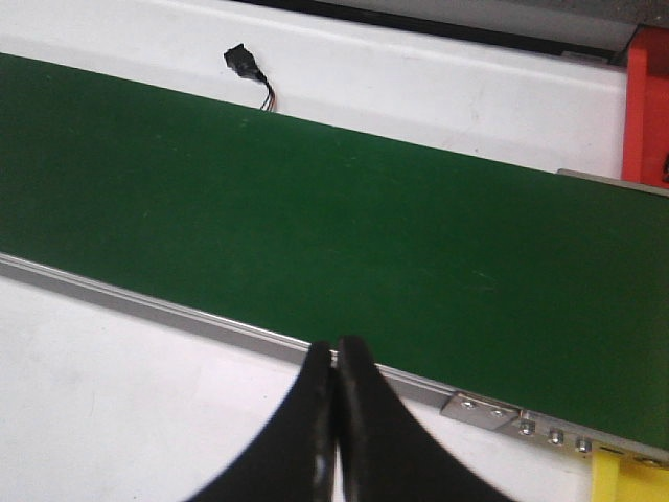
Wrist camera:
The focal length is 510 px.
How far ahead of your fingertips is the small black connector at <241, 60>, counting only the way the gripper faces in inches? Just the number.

14.9

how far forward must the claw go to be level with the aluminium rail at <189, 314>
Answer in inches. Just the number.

6.4

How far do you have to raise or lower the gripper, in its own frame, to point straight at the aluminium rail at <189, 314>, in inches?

down: 2.9

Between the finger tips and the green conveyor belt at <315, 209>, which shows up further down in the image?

the finger tips

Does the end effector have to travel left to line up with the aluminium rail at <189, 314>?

yes

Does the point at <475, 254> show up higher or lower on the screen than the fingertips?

higher

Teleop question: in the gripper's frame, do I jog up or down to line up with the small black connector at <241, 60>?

up

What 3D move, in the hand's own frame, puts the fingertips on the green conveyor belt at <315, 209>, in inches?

left: 0.5, down: 0.9, forward: 8.1

